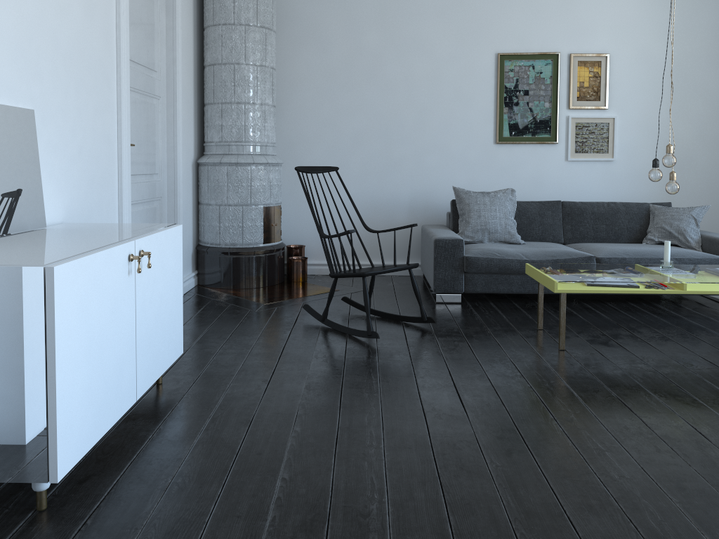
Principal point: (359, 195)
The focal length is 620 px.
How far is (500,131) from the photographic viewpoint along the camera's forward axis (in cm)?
561

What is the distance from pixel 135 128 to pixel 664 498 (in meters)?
3.41

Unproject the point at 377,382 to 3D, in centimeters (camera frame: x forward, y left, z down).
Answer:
(290, -8, 87)

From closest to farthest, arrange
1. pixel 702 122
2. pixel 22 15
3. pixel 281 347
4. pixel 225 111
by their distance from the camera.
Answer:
pixel 22 15, pixel 281 347, pixel 225 111, pixel 702 122

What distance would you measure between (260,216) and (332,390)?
2.49m

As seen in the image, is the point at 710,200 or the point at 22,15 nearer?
the point at 22,15

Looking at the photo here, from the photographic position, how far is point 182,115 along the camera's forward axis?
4.80 m

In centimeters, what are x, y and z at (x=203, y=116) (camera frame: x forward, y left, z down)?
(540, 137, -69)

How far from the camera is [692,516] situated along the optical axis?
1.80 meters

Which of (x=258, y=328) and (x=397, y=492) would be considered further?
(x=258, y=328)

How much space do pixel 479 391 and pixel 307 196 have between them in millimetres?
1739

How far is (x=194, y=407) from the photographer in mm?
2577

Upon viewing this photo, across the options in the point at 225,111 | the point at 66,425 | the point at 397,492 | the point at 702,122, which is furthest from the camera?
the point at 702,122

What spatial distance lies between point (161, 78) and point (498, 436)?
11.1 feet

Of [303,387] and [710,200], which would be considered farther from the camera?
[710,200]

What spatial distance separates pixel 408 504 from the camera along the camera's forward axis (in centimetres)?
186

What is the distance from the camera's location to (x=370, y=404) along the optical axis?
2.62 m

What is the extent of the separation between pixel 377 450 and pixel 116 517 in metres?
0.87

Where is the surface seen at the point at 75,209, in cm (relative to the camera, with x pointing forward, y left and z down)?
(302, 139, 7)

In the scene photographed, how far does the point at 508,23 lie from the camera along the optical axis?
5569mm

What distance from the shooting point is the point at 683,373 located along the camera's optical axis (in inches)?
120

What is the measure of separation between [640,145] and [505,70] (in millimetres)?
1410

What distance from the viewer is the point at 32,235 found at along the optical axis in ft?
20.8
